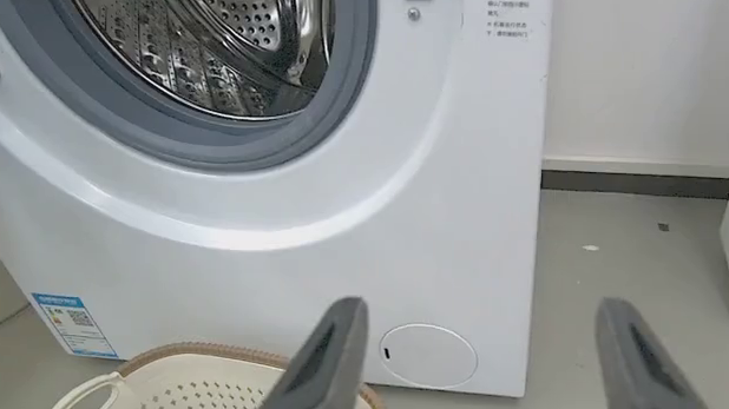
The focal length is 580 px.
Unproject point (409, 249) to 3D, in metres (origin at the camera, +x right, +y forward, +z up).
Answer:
(0.043, 0.558, -0.042)

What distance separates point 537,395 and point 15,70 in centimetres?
63.1

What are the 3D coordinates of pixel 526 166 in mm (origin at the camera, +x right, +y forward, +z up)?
(133, 475, 33)

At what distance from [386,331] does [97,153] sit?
0.332 meters

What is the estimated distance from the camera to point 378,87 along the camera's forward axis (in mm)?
497

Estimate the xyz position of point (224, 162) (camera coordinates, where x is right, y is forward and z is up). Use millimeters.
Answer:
(-128, 586, 38)

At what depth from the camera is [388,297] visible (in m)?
0.601

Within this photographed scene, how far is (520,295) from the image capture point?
0.552 metres

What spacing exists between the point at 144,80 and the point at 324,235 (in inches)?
9.62

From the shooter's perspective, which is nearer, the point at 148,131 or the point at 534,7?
the point at 534,7

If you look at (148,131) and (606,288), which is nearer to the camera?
(148,131)

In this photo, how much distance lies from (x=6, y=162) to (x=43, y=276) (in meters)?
0.159

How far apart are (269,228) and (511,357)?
288 mm

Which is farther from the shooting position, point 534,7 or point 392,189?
point 392,189

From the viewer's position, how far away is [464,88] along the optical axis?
0.454 meters

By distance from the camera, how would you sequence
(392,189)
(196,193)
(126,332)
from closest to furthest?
(392,189)
(196,193)
(126,332)

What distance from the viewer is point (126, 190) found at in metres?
0.639

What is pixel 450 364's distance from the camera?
0.635 metres

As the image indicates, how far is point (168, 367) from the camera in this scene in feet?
2.060

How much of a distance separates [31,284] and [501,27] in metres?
0.628

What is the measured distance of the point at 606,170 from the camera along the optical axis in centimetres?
98.6

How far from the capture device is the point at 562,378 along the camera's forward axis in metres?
0.692

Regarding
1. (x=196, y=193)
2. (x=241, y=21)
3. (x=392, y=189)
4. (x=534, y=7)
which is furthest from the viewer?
(x=241, y=21)
